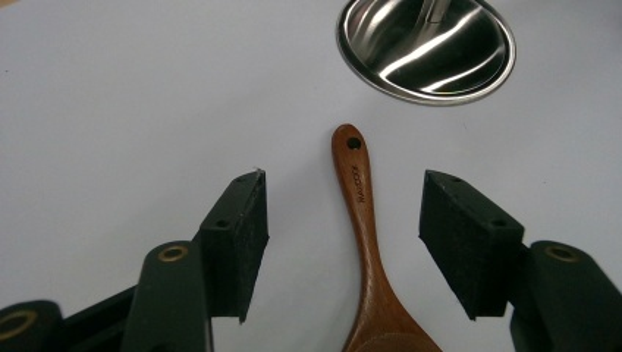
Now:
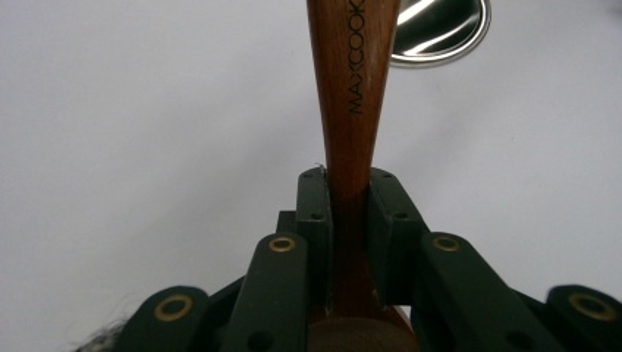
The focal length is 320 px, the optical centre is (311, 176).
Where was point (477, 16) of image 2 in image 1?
[503, 48]
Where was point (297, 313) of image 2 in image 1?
on the gripper
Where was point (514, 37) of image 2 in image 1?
[543, 73]
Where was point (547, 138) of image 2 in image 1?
[584, 182]
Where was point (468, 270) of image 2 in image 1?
on the gripper
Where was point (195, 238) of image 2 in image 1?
hidden
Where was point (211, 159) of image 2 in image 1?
hidden
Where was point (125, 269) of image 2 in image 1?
hidden
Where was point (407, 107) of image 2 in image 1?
[433, 147]
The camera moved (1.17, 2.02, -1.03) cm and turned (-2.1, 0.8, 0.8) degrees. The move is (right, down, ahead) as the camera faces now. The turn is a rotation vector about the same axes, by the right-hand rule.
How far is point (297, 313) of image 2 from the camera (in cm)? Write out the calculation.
Same point in image 1: it moves with the camera, so can't triangulate
Depth by eye ≈ 5.3 cm
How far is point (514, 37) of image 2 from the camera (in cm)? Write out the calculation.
Same point in image 1: (543, 73)
Lens distortion: small
With the camera's turn undone = (543, 73) rotated by (2.1, -0.8, -0.8) degrees = (538, 58)
Shift in x = 538 − 514 = 24 px
Pixels from centre = 538 − 311 = 227 px
Depth = (focal length × move right − pixels from centre × move ahead) / shift = (320 × 1.17 − 227 × (-1.03)) / 24 = (374.4 − (-233.81)) / 24 = 608.21 / 24 = 25.3 cm
